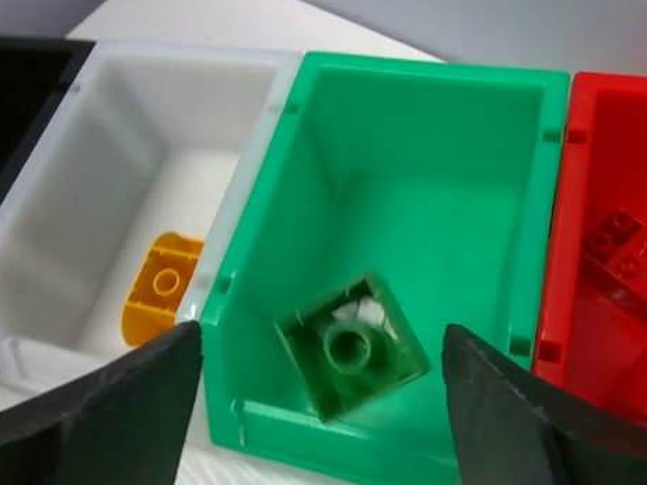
**Is the green bin at (440, 118) less or more of a hazard to an arm working on the right side of the view than to one on the left?**
More.

**Relative to the green bin at (440, 118), is steering to the left a move toward or away from it?**
Away from.

